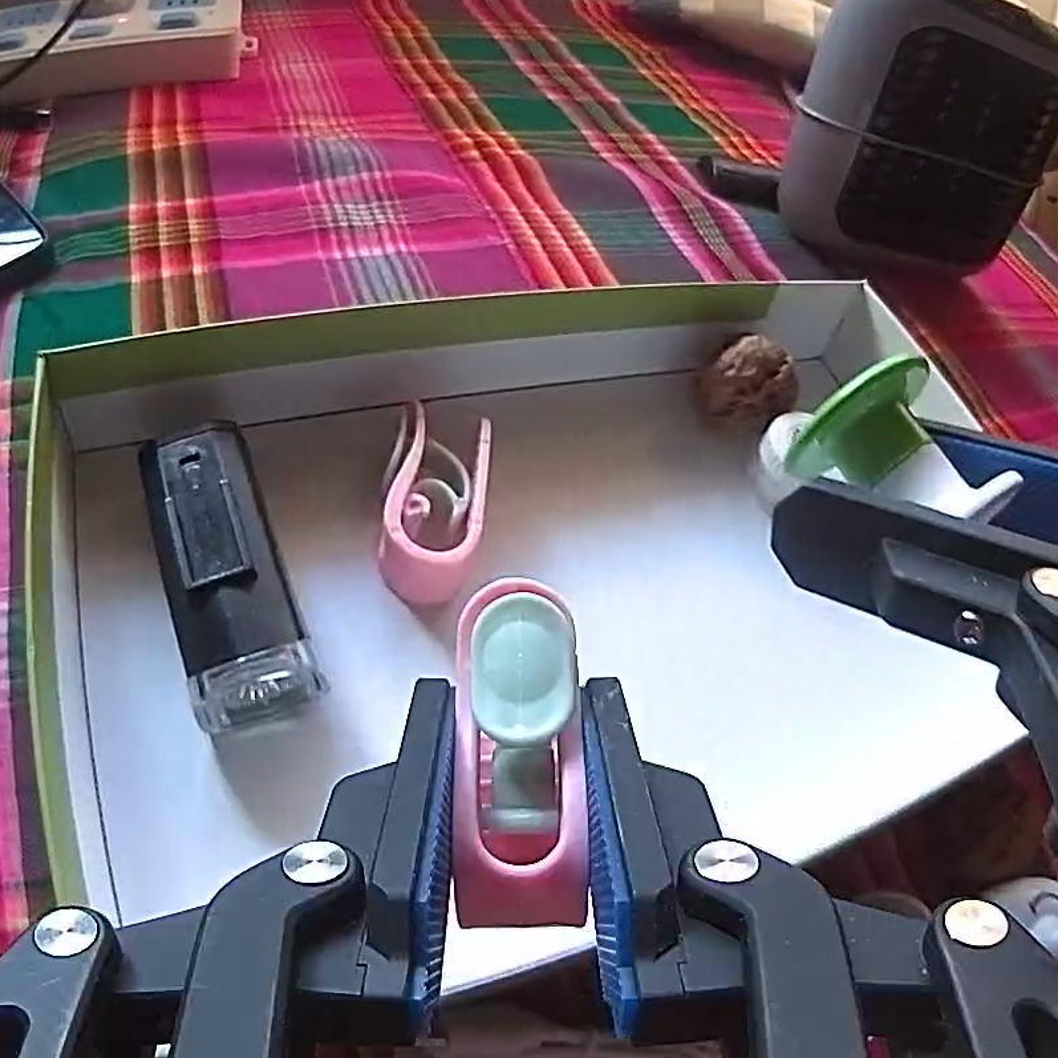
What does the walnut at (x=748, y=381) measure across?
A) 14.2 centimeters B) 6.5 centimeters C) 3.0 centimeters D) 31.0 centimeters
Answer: C
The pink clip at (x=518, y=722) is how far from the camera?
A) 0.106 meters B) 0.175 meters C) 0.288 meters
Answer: A
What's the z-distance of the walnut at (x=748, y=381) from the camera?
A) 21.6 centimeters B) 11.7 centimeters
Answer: A
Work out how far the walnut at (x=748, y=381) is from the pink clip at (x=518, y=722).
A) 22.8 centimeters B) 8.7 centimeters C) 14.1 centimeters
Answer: C
